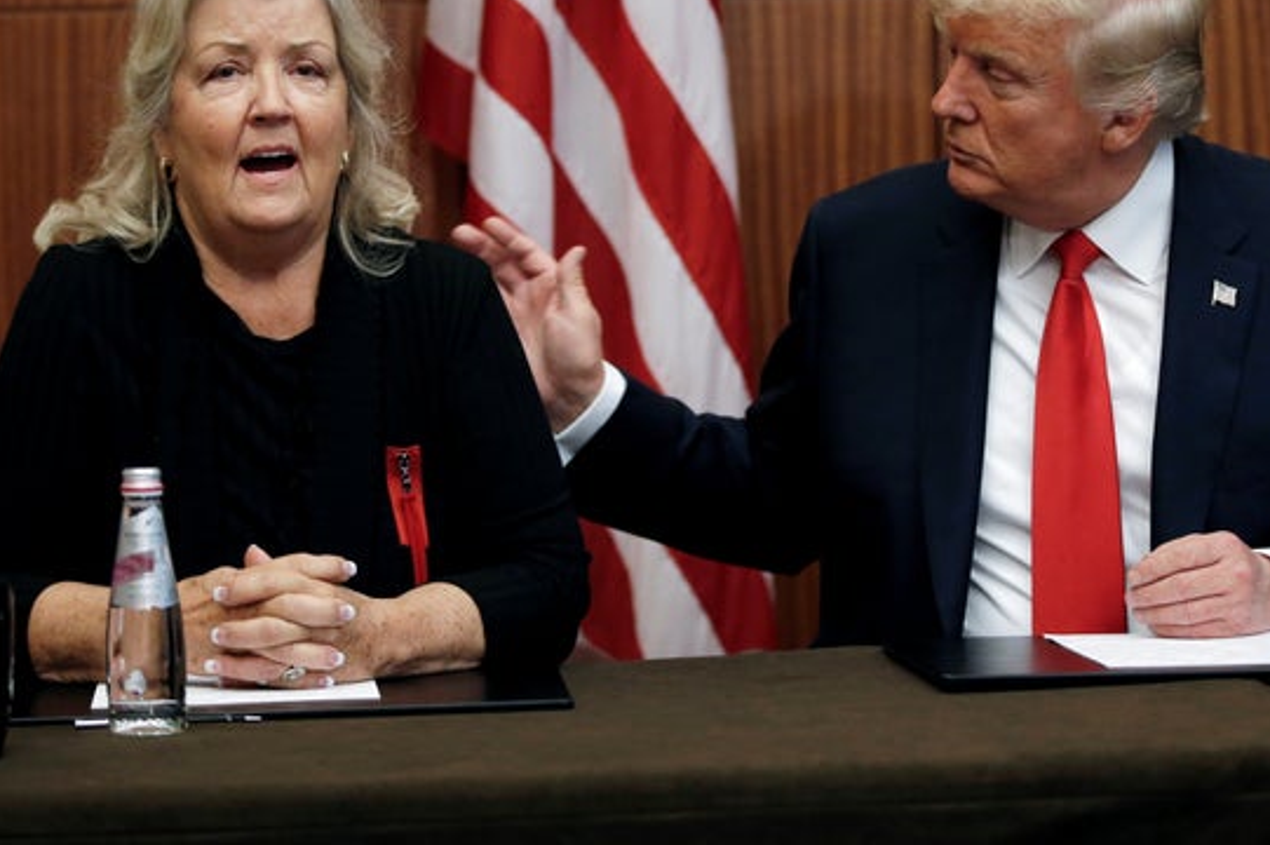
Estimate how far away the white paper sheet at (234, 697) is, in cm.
202.1
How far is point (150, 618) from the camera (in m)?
1.86
